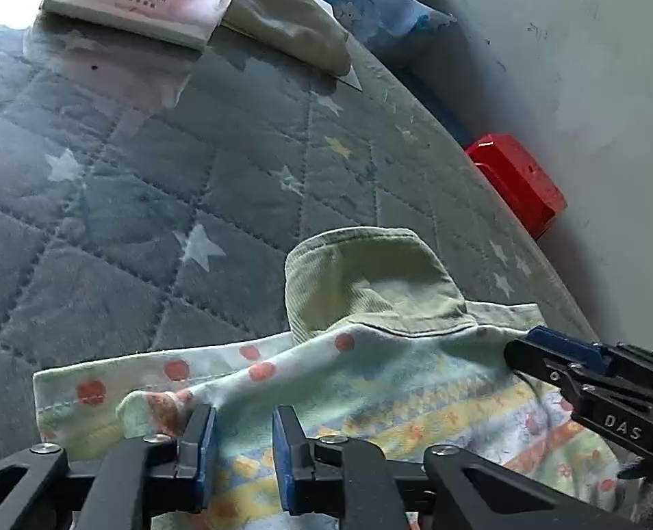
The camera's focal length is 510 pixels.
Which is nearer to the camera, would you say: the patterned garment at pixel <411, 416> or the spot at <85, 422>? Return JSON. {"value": "spot at <85, 422>"}
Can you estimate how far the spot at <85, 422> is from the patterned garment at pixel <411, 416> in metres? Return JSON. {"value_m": 0.12}
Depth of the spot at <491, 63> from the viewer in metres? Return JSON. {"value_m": 1.50}
